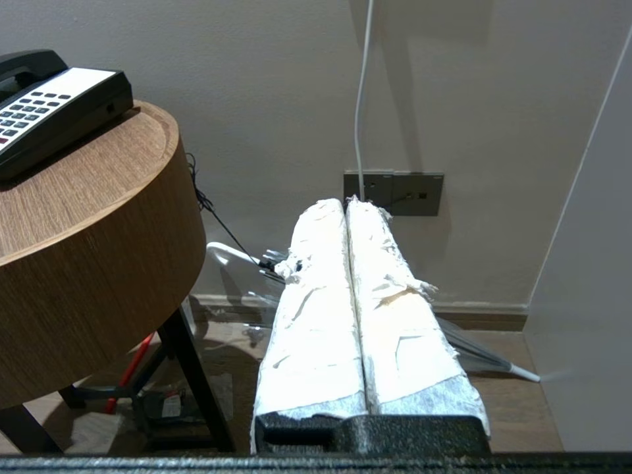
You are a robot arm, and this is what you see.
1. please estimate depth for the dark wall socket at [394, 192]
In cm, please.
76.8
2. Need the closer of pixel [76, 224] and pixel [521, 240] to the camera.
pixel [76, 224]
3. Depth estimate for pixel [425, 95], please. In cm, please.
65.7
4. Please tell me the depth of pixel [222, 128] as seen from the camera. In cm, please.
71.9
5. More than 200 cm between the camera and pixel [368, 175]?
No.
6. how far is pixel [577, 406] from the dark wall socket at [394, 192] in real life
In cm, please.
47.5
